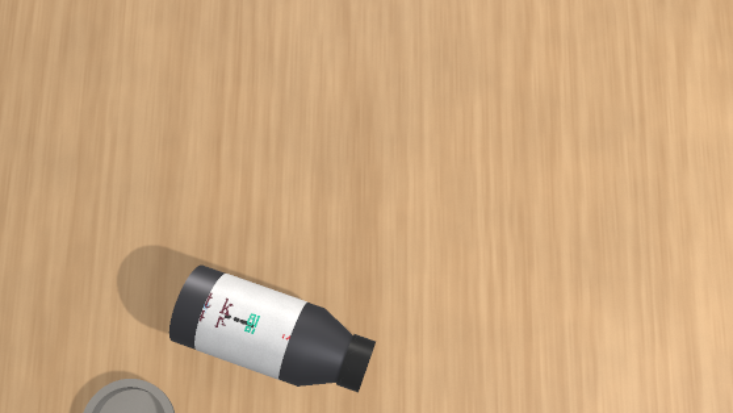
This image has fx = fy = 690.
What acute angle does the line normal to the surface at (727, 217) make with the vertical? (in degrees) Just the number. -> 0
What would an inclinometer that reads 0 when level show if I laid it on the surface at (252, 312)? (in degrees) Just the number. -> 16
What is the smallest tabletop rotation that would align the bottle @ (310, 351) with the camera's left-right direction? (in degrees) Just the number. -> 19
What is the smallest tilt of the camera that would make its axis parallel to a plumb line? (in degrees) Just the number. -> 15
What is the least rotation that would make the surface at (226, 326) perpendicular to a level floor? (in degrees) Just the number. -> 75
